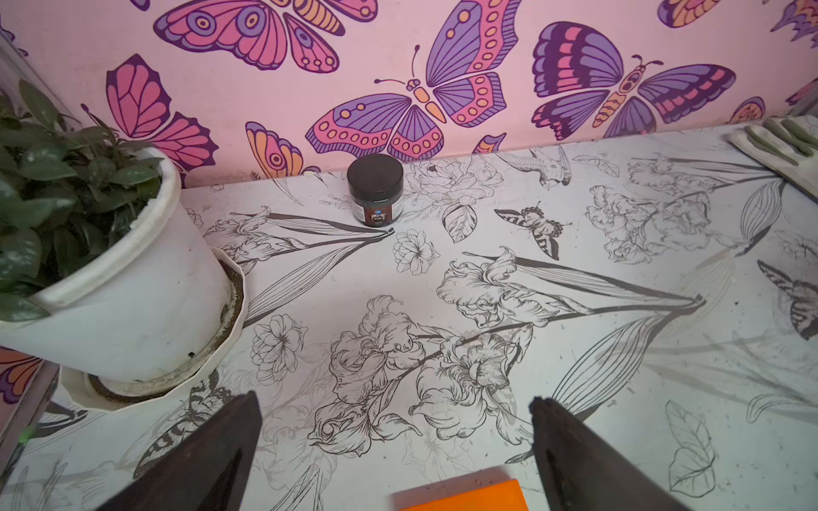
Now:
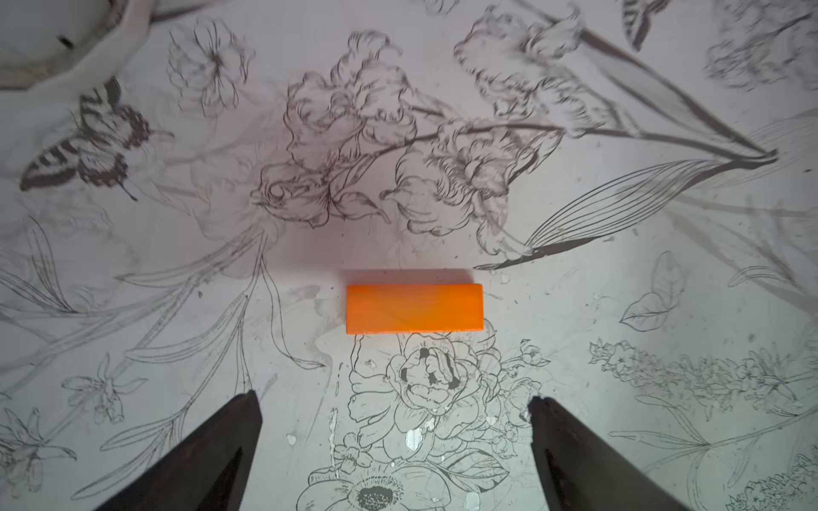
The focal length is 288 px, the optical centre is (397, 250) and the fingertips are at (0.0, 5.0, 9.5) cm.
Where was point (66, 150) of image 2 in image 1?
[173, 434]
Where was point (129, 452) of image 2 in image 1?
out of view
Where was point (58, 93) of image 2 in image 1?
[179, 391]
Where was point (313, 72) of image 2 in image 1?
[346, 331]
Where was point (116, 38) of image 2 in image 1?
[224, 344]
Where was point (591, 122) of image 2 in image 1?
[549, 313]
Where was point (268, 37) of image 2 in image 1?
[316, 317]
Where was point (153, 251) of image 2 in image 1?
out of view
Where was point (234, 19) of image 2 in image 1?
[294, 312]
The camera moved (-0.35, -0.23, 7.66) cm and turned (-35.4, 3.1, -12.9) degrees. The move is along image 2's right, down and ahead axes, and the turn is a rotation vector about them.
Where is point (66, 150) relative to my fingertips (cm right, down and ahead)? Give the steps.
Match in image 1: (173, 434)
Lens distortion: small
With the camera's turn undone = (173, 434) rotated by (35.4, -3.1, 12.9) degrees = (162, 191)
Shift in x = 162 - 66 = 96 px
Pixels from centre = 162 - 397 = -235 px
Depth = (focal length * move right - pixels from centre * move ahead) / shift = (288 * (-0.35) - (-235) * 7.66) / 96 = (-100.8 - (-1800.1)) / 96 = 1699.3 / 96 = 17.7 cm
Right of the camera: about -20.5 cm
Down from the camera: about -5.8 cm
From the fingertips = (right, down, depth) - fingertips = (-20.5, -5.8, 17.7) - (0.0, 5.0, 9.5) = (-20.5, -10.8, 8.2) cm
Between the fingers? no
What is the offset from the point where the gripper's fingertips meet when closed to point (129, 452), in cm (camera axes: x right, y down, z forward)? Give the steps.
Match in image 1: out of view, so can't triangulate
Estimated depth: about 17.5 cm
Right of the camera: about -16.3 cm
Down from the camera: about 11.6 cm
From the fingertips = (right, down, depth) - fingertips = (-16.3, 11.6, 17.5) - (0.0, 5.0, 9.5) = (-16.3, 6.6, 8.0) cm
Between the fingers? no
